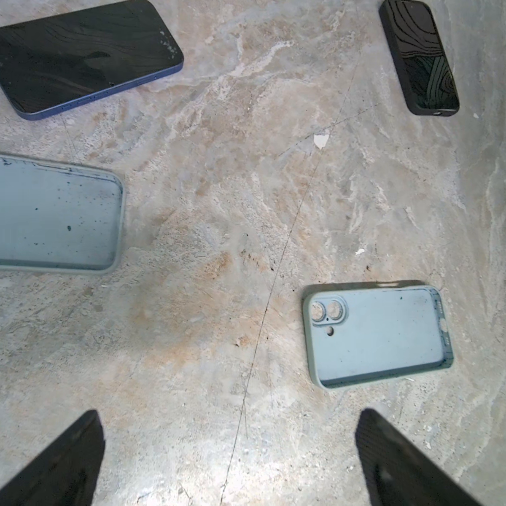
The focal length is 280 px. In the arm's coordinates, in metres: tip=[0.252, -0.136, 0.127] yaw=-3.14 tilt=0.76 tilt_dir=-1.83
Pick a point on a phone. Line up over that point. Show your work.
Phone: pixel (63, 60)
Going straight down, the gripper lands at: (184, 379)
Gap right in the picture ≈ -0.107 m
Gap up in the picture ≈ 0.229 m
Picture right, in the arm's axes = (cos(yaw), sin(yaw)) = (cos(-3.14), sin(-3.14)) = (-1.000, -0.002)
Picture up, in the arm's axes = (-sin(yaw), cos(yaw)) = (0.002, -1.000)
Move = gap right · picture right + gap up · picture up = -0.107 · (-1.000, -0.002) + 0.229 · (0.002, -1.000) = (0.107, -0.229) m
Target = tip + move = (0.252, -0.136) + (0.107, -0.229) = (0.359, -0.365) m
Distance to move = √(0.107² + (-0.229)²) = 0.253 m
Lined up to begin with (within 0.02 m)? 0.253 ≥ 0.02, so no
